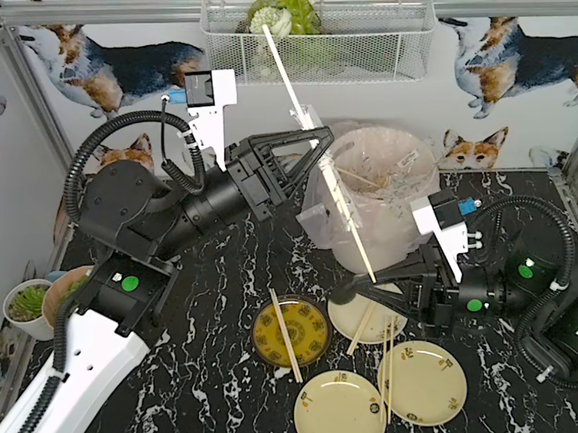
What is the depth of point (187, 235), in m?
0.497
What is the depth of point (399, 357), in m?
0.936
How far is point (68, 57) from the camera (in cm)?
103.8
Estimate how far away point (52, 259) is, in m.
1.156
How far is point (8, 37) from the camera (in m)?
0.956
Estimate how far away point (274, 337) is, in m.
0.968
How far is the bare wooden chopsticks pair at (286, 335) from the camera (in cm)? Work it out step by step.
Physical size ≈ 19.6 cm
Endpoints: (270, 286), (301, 384)
Size in the image = sqrt((301 - 270)^2 + (384 - 286)^2) = 103 px
Focal length ≈ 520 px
Depth = focal length * physical size / size in the image = 520 * 19.6 / 103 = 99.0 cm
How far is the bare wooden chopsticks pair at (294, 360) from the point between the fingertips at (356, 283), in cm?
38.8
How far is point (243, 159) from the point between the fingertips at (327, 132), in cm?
9.7
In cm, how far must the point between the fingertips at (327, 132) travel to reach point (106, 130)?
20.4
